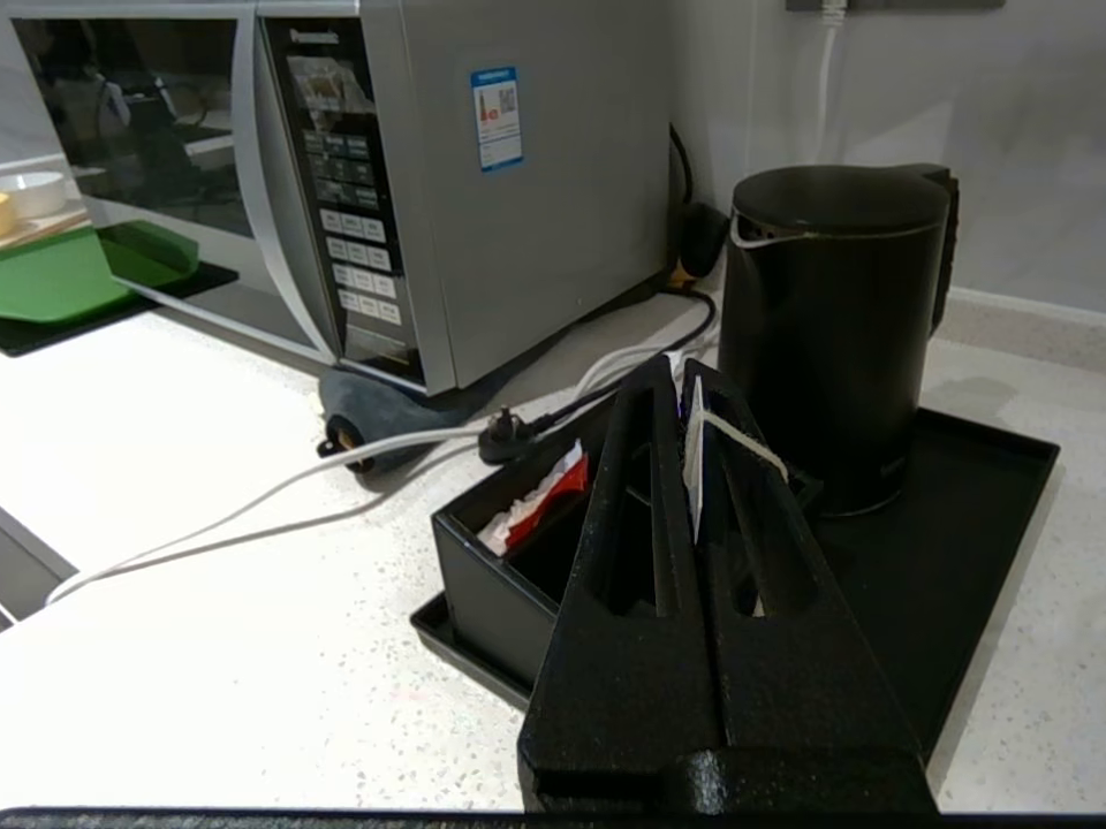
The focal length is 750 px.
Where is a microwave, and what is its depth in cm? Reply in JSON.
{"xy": [368, 168], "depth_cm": 46.8}
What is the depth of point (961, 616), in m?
0.384
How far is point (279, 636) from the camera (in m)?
0.396
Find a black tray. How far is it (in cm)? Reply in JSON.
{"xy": [921, 556], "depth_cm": 42.3}
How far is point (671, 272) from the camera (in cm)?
77.6
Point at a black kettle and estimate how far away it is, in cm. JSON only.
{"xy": [839, 228], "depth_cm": 37.3}
